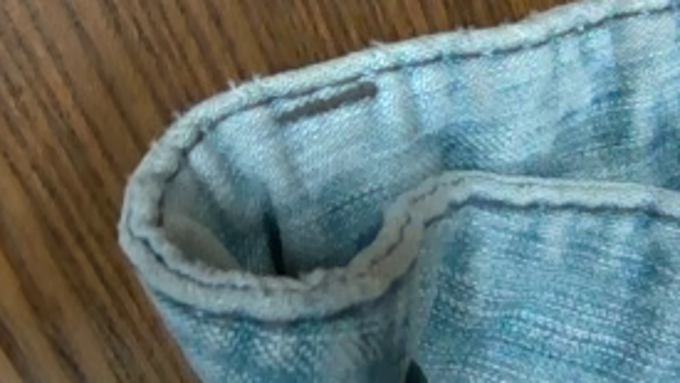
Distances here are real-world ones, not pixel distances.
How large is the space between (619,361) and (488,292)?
0.024m

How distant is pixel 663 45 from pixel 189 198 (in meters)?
0.060

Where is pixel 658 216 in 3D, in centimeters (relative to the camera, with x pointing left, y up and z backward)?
(-4.0, -0.3, -10.2)

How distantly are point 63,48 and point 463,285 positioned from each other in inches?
2.14

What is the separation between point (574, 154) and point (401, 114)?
24mm

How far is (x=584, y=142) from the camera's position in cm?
10.0

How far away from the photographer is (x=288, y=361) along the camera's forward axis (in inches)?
2.71

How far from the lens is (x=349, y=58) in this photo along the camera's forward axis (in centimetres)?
9.2

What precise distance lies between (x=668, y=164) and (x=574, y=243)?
17 millimetres

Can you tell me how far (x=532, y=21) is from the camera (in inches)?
3.73

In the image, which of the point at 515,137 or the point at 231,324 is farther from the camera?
the point at 515,137

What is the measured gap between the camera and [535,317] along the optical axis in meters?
0.104

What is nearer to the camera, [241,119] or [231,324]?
[231,324]

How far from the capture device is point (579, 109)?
9.8 cm

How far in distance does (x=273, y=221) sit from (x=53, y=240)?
25mm

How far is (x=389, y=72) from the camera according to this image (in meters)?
0.091

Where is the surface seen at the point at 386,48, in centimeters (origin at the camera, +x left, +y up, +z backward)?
(-0.5, 1.7, -9.2)

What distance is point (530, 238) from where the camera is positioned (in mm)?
100

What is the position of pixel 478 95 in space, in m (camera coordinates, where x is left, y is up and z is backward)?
(-0.016, 0.011, -0.094)

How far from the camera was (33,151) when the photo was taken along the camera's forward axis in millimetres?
87
